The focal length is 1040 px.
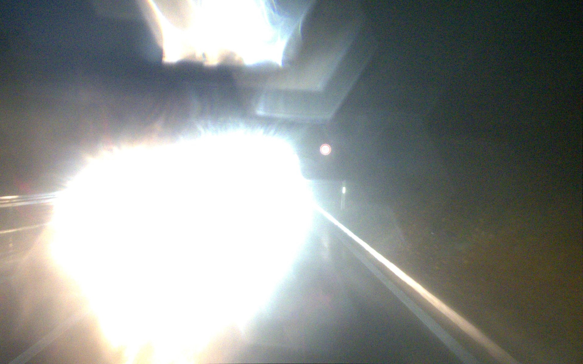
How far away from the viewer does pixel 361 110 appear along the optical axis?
5778cm

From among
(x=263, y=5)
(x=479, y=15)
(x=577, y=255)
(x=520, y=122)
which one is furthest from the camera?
(x=263, y=5)

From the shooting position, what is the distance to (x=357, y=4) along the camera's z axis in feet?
141

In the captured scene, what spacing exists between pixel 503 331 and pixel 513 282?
3187mm

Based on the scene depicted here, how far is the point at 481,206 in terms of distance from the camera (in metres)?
17.7

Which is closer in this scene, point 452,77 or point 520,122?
point 520,122

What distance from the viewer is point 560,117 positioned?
788 inches

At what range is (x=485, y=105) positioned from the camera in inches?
1183

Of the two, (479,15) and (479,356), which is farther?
(479,15)

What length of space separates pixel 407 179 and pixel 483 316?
510 inches

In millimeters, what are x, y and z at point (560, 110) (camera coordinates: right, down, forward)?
(5284, -1305, 20259)

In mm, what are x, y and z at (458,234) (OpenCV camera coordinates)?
(2776, 920, 17047)

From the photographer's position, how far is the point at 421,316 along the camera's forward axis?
10846mm

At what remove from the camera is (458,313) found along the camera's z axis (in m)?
10.5

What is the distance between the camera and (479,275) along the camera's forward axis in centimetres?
1366

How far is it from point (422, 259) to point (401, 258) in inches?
17.7

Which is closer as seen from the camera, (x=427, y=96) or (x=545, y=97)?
(x=545, y=97)

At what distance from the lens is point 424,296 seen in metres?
12.2

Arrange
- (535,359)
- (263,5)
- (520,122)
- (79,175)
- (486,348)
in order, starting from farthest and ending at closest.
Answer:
(263,5) → (79,175) → (520,122) → (486,348) → (535,359)

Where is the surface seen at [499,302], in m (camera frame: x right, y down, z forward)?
(2.26, 1.34, 11.24)

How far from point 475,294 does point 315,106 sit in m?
46.2

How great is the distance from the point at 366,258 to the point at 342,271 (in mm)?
40043

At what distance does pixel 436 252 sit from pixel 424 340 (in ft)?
22.4
